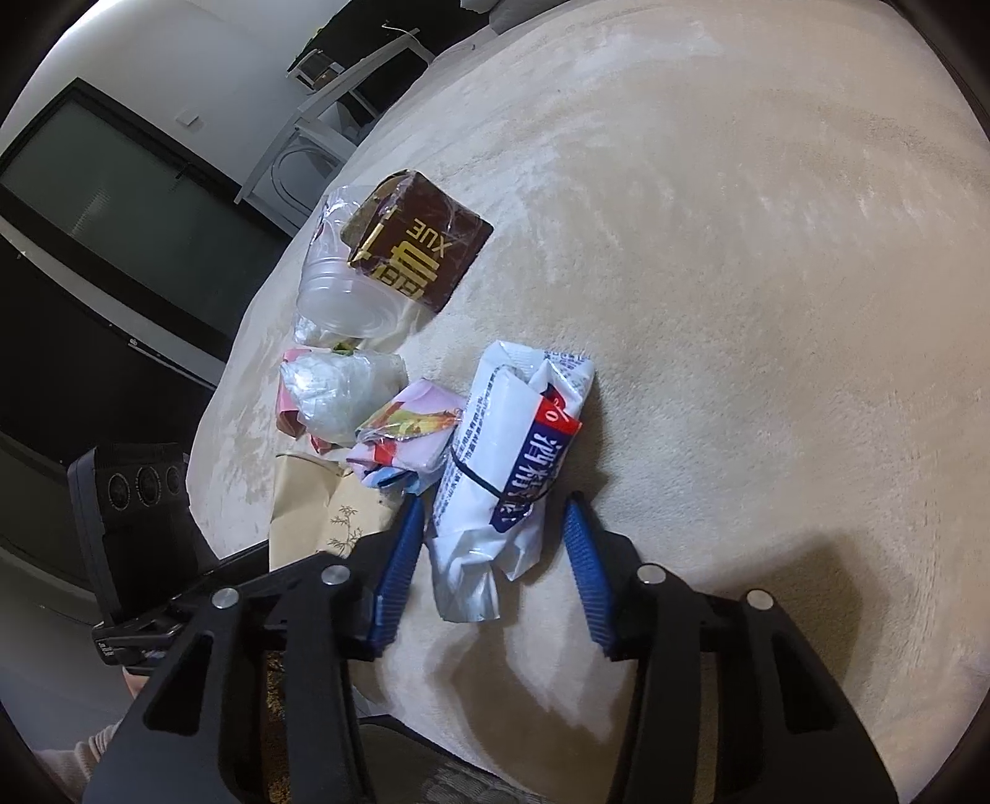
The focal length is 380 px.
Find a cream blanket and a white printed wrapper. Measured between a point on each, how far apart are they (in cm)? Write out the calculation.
Cream blanket: at (740, 202), depth ~ 11.0 cm
White printed wrapper: at (517, 428), depth ~ 9.6 cm
Gap across the image ~ 12.8 cm
Depth gap = 11.0 - 9.6 = 1.4 cm
Straight-line distance = sqrt(gap across the image**2 + depth gap**2) = sqrt(12.8**2 + 1.4**2) = 12.9 cm
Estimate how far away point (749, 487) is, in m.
0.09
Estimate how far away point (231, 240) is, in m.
1.19
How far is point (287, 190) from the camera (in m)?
1.25
